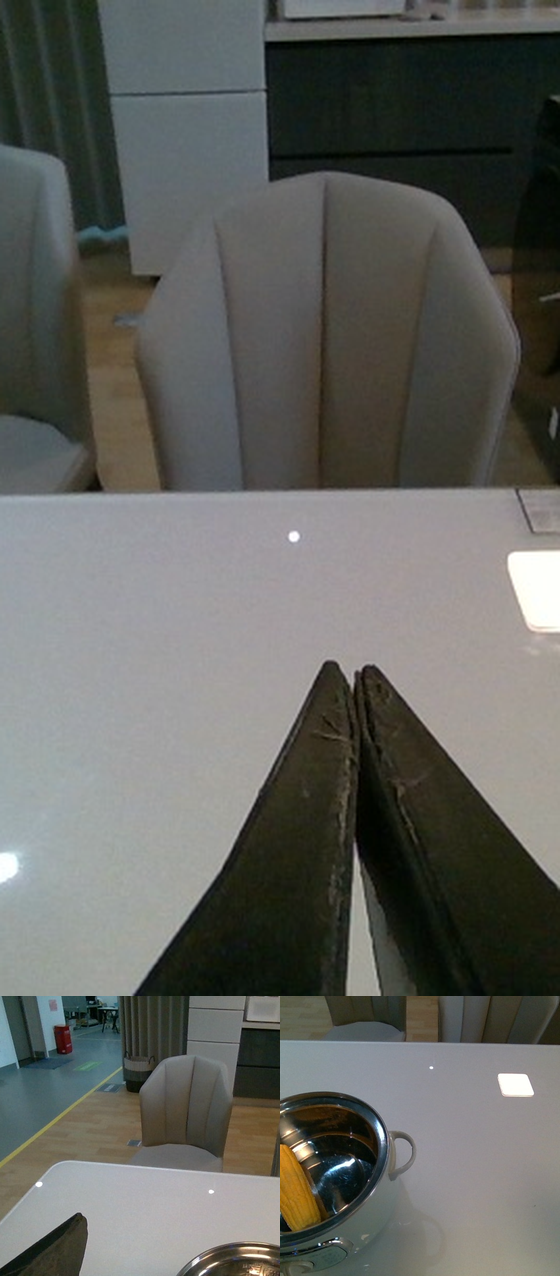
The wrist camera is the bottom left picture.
Aligning with the pot at (234, 1252). Lateral correction? Vertical correction, in cm? A rough figure will do. Write numbers in words.
Answer: right seven centimetres and down twenty-one centimetres
